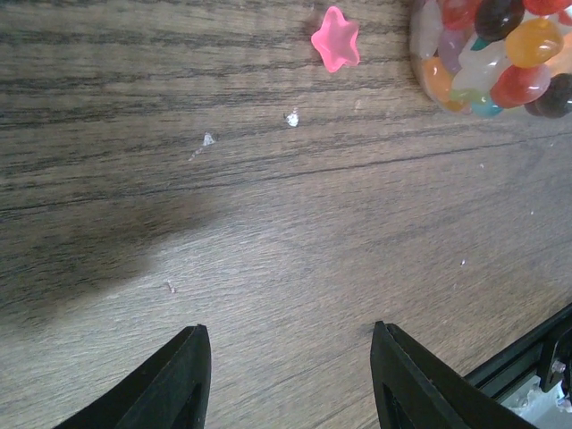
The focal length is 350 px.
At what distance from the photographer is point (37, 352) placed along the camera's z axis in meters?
0.105

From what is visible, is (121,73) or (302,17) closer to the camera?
(121,73)

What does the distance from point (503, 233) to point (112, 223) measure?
242 millimetres

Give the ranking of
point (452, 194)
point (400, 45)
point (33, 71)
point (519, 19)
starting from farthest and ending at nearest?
1. point (452, 194)
2. point (400, 45)
3. point (519, 19)
4. point (33, 71)

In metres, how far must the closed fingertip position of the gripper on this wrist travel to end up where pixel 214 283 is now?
0.047

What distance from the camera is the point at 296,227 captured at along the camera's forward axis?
14.4 cm

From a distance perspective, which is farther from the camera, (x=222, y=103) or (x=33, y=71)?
(x=222, y=103)

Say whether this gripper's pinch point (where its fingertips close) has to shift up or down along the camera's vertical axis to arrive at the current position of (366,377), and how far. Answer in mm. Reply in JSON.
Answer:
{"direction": "down", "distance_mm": 57}

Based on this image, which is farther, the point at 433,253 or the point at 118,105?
the point at 433,253

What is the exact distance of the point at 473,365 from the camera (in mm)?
271

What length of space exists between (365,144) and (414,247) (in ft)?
0.231

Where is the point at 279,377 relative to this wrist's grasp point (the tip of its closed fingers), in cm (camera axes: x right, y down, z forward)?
(-0.5, 4.0, 6.7)

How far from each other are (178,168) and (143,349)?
2.57 inches

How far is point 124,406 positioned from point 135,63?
0.288 feet

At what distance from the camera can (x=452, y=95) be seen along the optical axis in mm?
144

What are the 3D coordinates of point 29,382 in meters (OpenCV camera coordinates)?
(-0.080, 0.051, 0.106)

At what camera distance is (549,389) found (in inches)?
13.97

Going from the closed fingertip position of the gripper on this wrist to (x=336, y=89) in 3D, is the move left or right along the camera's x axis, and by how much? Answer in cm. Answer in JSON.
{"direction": "right", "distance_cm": 1.8}

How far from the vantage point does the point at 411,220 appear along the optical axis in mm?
183

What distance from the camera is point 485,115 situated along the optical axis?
0.154 meters

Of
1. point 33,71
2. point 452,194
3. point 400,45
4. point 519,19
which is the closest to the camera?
point 33,71

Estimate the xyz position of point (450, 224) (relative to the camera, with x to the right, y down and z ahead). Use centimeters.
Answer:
(9.3, 0.4, 20.2)

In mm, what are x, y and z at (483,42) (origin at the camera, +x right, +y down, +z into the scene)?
(69, -63, 124)

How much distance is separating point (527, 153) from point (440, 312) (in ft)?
0.393

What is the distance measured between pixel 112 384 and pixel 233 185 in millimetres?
81

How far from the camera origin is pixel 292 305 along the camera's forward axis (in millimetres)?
155

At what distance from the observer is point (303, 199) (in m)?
0.143
